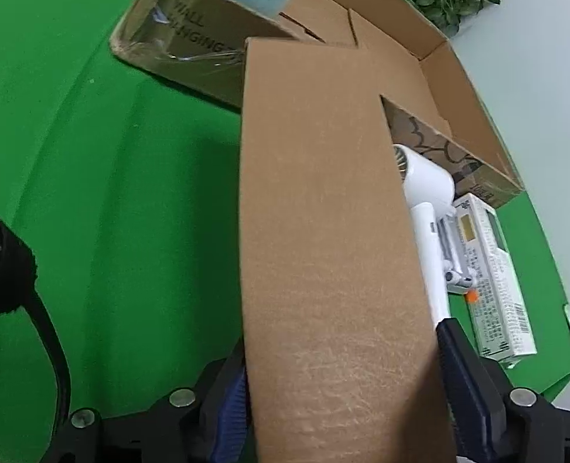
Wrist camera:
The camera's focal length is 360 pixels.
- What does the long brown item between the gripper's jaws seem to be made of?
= Brown cardboard.
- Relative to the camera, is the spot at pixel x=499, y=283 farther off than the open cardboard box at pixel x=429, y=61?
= no
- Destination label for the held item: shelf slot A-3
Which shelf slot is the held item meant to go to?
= It is meant to go to shelf slot A-3.
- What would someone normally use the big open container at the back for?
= It is normally used for storing or carrying things.
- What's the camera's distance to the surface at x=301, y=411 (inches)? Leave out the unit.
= 3.6
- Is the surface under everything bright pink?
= No, the surface is green.
